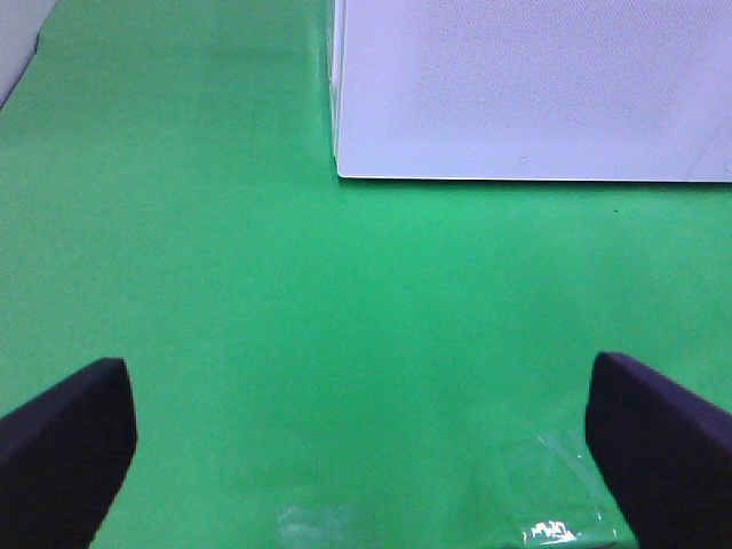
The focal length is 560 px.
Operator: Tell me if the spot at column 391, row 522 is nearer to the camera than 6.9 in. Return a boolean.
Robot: False
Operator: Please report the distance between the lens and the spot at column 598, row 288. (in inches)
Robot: About 19.2 in from the camera.
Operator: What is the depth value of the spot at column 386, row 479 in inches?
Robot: Estimated at 14.3 in.
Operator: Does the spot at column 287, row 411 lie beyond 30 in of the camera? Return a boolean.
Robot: False
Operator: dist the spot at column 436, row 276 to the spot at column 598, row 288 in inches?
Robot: roughly 5.5 in
